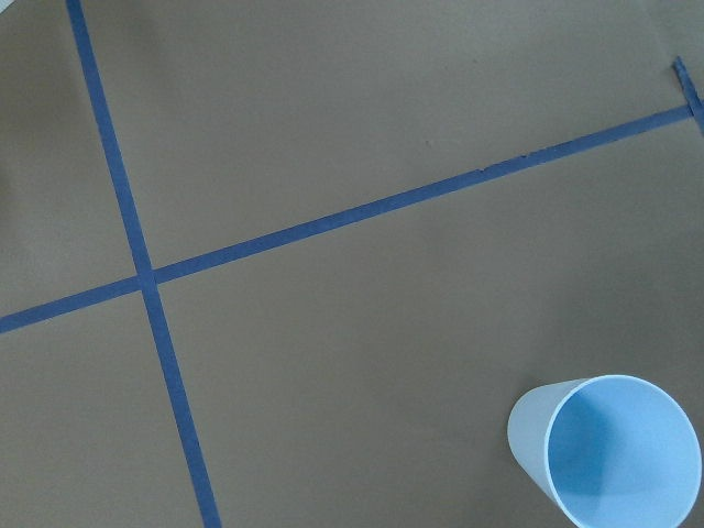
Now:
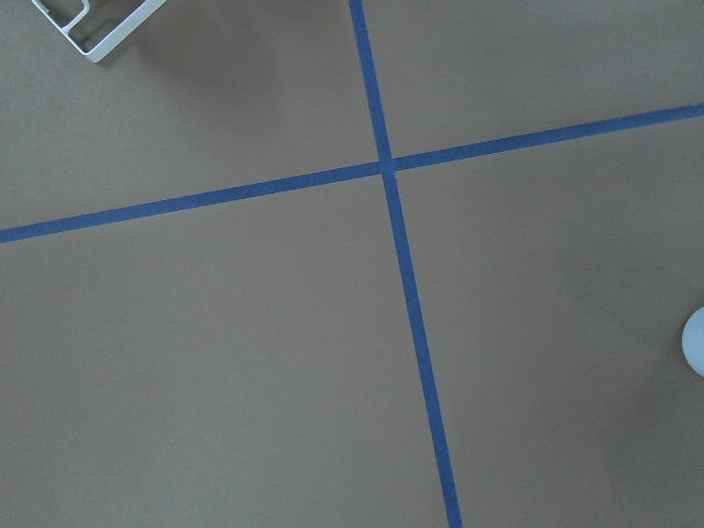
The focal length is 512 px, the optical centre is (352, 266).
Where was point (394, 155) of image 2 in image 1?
[154, 266]
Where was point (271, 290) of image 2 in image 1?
[14, 450]
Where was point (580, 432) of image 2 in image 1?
out of view
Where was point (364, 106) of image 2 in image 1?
[115, 214]
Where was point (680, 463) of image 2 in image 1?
out of view
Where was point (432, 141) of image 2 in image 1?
[198, 244]
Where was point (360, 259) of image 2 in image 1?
[122, 395]
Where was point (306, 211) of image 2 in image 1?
[53, 346]
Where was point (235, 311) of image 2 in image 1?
out of view
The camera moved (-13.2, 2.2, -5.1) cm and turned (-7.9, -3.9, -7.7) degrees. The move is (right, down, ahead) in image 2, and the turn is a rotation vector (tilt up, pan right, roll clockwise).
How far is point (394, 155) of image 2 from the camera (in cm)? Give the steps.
In image 1: (154, 266)
Lens distortion: small
Corrected for the turn = (154, 266) rotated by (7.9, 3.9, 7.7) degrees = (197, 172)
Shift in x = 197 - 394 = -197 px
Pixels from centre = 197 - 352 = -155 px
Depth = (focal length * move right - pixels from centre * move ahead) / shift = (512 * (-13.2) - (-155) * (-5.1)) / (-197) = (-6758.4 - 790.5) / (-197) = -7548.9 / (-197) = 38.3 cm
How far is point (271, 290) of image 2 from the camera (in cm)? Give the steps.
In image 1: (14, 450)
Lens distortion: small
Corrected for the turn = (14, 450) rotated by (7.9, 3.9, 7.7) degrees = (56, 327)
Shift in x = 56 - 271 = -215 px
Pixels from centre = 56 - 352 = -296 px
Depth = (focal length * move right - pixels from centre * move ahead) / shift = (512 * (-13.2) - (-296) * (-5.1)) / (-215) = (-6758.4 - 1509.6) / (-215) = -8268 / (-215) = 38.5 cm
